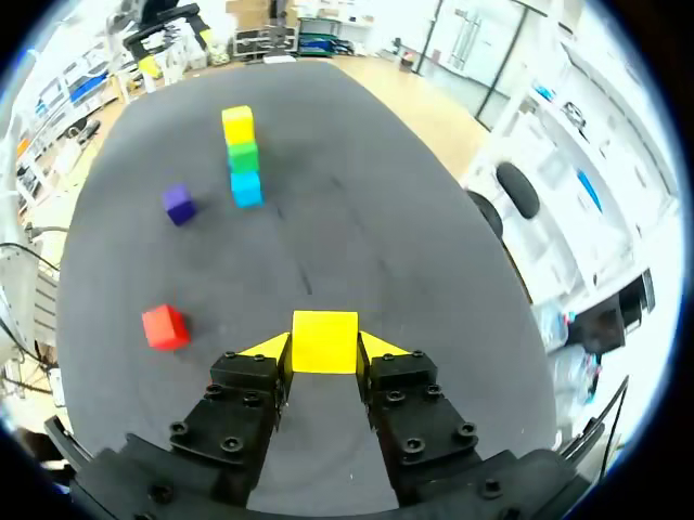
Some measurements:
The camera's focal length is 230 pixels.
the yellow cube located at (323,334) distance from viewpoint (cm): 10
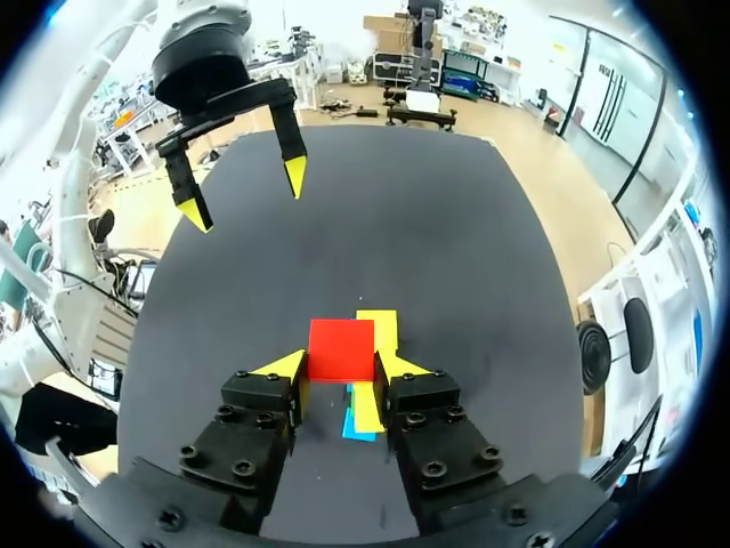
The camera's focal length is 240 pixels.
the small red cube located at (341,348) distance from viewpoint (cm): 10
